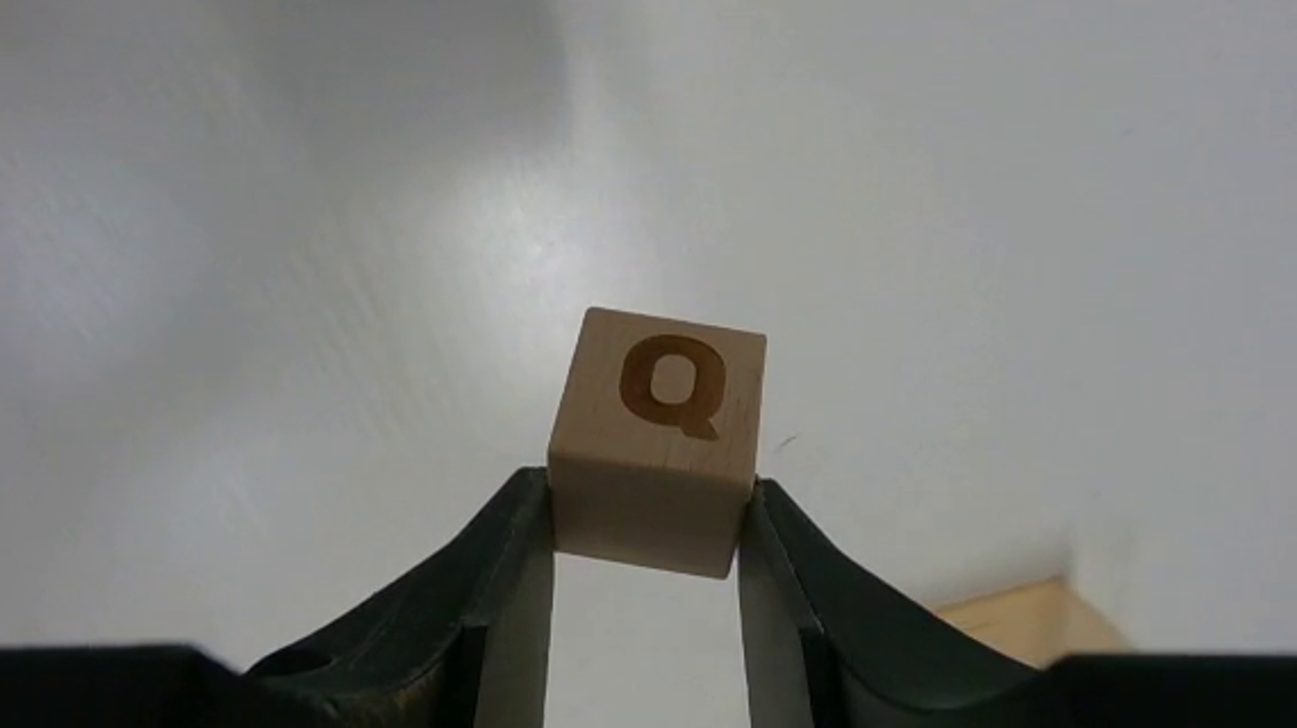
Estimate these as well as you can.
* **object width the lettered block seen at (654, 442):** 0.030 metres
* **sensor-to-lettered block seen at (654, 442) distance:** 0.133 metres
